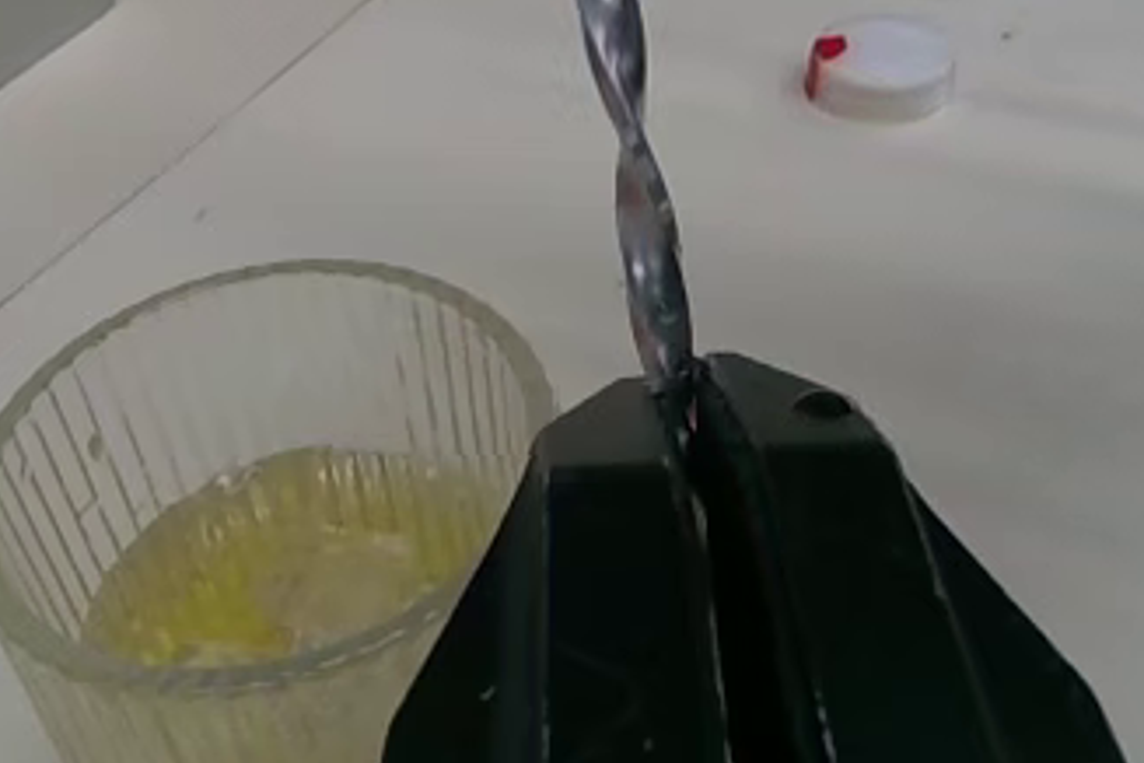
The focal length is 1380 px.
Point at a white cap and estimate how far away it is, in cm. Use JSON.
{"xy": [872, 68], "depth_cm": 36.5}
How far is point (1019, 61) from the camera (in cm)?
38.3
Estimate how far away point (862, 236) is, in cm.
32.9
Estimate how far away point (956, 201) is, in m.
0.337
